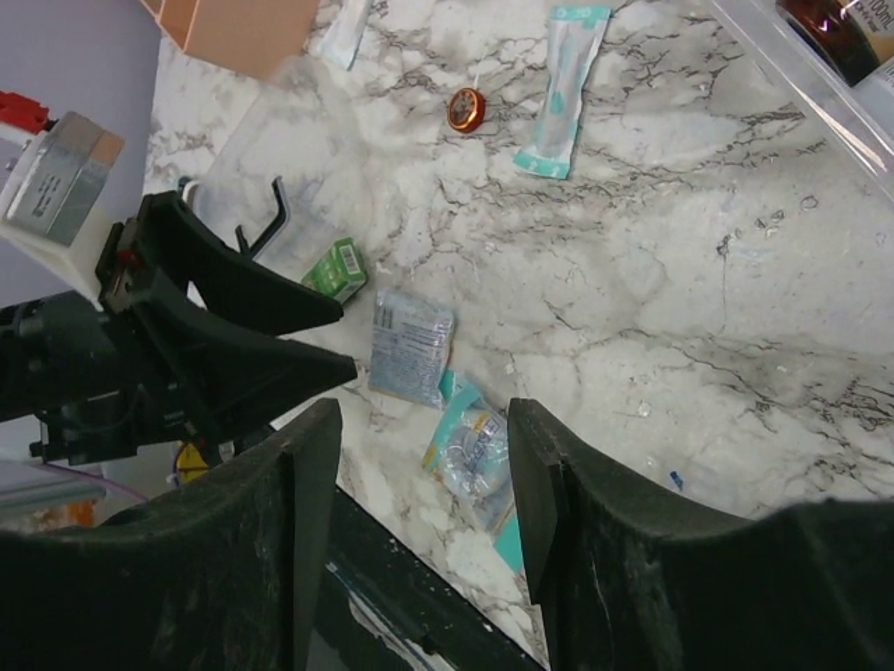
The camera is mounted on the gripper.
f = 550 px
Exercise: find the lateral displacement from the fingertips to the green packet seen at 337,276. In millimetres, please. 71 millimetres left
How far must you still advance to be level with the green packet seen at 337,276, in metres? 0.207 metres
